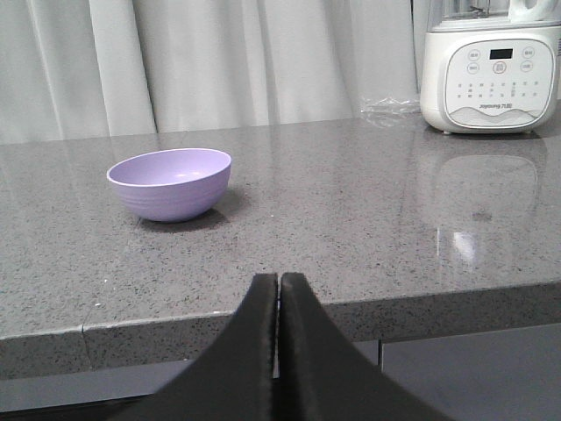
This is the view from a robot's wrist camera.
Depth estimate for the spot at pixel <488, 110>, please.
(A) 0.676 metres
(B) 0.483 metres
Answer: A
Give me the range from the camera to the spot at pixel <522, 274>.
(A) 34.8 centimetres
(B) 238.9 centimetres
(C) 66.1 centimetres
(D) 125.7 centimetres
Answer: A
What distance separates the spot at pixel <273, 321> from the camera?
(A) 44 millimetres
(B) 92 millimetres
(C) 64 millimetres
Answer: B
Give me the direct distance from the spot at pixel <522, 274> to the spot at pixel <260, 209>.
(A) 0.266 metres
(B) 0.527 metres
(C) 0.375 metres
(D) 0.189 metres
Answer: A
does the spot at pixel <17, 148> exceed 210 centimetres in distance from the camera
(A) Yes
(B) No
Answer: B
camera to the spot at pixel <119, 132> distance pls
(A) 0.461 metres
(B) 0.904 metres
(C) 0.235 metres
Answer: B
